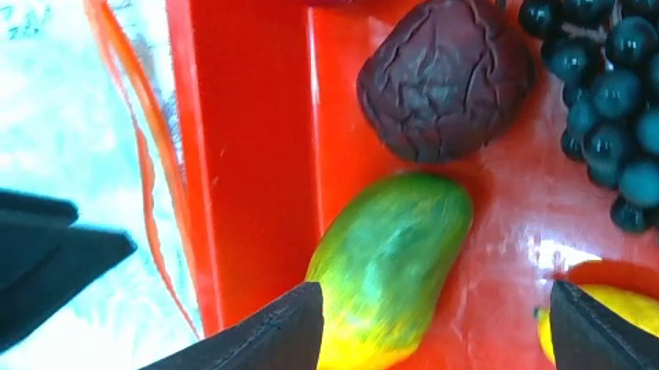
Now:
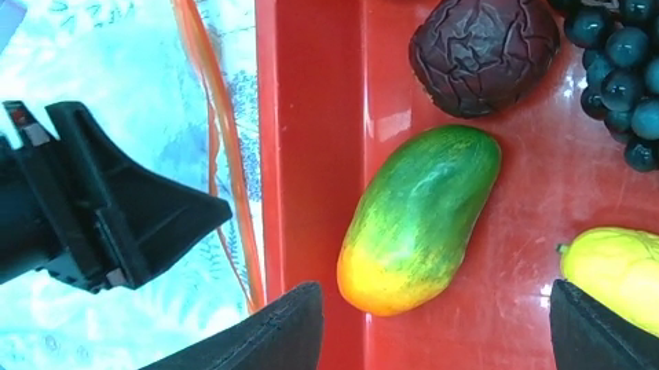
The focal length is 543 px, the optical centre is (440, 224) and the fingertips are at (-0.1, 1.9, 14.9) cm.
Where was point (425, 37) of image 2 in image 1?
[373, 79]
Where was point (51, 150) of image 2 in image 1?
out of view
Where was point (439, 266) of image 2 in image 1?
[407, 334]
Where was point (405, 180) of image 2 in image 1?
[363, 245]
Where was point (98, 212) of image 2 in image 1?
out of view
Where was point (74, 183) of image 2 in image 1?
out of view
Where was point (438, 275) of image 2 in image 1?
[406, 343]
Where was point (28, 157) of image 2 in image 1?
out of view
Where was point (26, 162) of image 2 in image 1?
out of view
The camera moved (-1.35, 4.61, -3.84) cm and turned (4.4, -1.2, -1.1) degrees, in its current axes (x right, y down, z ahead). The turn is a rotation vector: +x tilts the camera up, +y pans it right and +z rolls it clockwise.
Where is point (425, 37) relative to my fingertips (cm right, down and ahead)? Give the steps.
In image 1: (373, 79)
Lens distortion: small
Without the rotation = (373, 79) rotated by (-4.4, 1.2, 1.1) degrees = (388, 122)
Disparity in y = 122 - 37 = 85 px
Pixels from centre = 122 - 224 = -102 px
Depth = (focal length · move down - pixels from centre · move ahead) / disparity = (543 · 4.61 - (-102) · (-3.84)) / 85 = (2503.23 - 391.68) / 85 = 2111.55 / 85 = 24.8 cm
Right of the camera = (x - centre x) · depth / focal length = (425 - 440) · 24.8 / 543 = -0.7 cm
Down from the camera = (y - centre y) · depth / focal length = (37 - 224) · 24.8 / 543 = -8.5 cm
Offset = (right, down, depth) - fingertips = (-0.7, -8.5, 24.8) - (-0.1, 1.9, 14.9) = (-0.6, -10.4, 9.9) cm
If I closed now, would that point be between the fingertips? no
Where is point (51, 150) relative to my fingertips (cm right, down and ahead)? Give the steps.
In image 1: out of view, so can't triangulate
Estimated depth ≈ 25.9 cm
Right of the camera ≈ -18.9 cm
Down from the camera ≈ -3.6 cm
Offset = (right, down, depth) - fingertips = (-18.9, -3.6, 25.9) - (-0.1, 1.9, 14.9) = (-18.8, -5.5, 11.0) cm
If I closed now, would that point be between the fingertips? no
